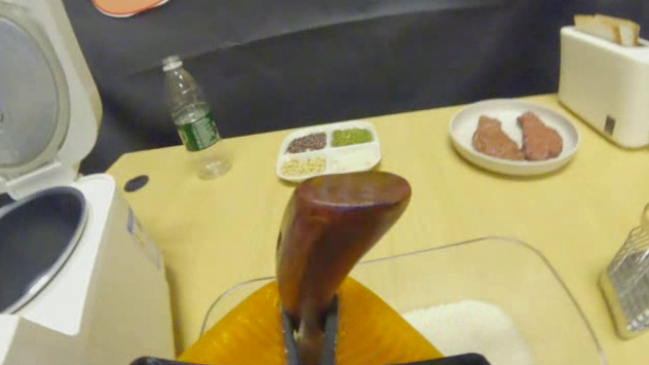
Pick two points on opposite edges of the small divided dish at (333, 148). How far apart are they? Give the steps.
True span ≈ 16.4 cm
Edges: (278, 158), (379, 141)
Span in pixels = √((379 − 278)² + (158 − 141)²) = 102 px
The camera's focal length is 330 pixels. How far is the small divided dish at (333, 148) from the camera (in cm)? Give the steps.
Distance from the camera = focal length × true span / span in pixels = 330 × 16.4 / 102 = 53.1 cm
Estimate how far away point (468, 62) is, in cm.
63.7
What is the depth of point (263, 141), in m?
0.624
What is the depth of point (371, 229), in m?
0.078
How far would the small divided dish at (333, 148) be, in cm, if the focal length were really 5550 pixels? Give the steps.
Distance from the camera = focal length × true span / span in pixels = 5550 × 16.4 / 102 = 892.4 cm
